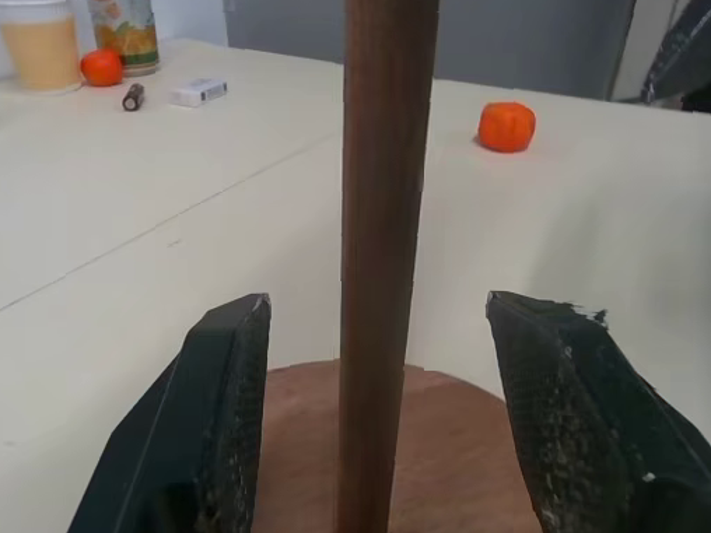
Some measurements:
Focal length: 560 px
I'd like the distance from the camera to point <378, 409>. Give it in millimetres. 97 millimetres
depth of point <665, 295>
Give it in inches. 10.3 inches
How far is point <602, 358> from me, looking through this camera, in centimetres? 7.1 centimetres
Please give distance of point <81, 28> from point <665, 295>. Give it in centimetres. 69.0 centimetres
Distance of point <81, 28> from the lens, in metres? 0.659 metres
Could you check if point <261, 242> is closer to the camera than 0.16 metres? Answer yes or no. No
